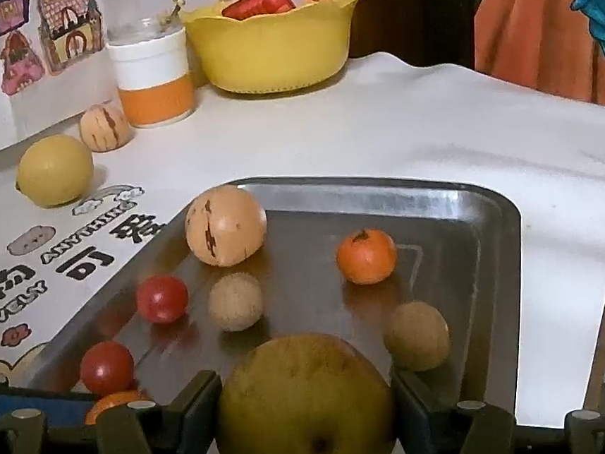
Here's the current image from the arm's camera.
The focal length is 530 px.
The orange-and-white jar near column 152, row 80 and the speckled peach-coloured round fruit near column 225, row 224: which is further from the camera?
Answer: The orange-and-white jar is farther.
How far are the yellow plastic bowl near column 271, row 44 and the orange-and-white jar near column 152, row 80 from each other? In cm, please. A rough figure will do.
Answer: Best guess: 12 cm.
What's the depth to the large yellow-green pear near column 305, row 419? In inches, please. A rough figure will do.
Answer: Depth: 4 in.
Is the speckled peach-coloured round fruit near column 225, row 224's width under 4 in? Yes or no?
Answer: Yes
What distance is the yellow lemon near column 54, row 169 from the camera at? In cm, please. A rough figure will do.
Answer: The yellow lemon near column 54, row 169 sits about 36 cm away.
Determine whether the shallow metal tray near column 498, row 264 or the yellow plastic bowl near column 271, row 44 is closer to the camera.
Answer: The shallow metal tray, it seems.
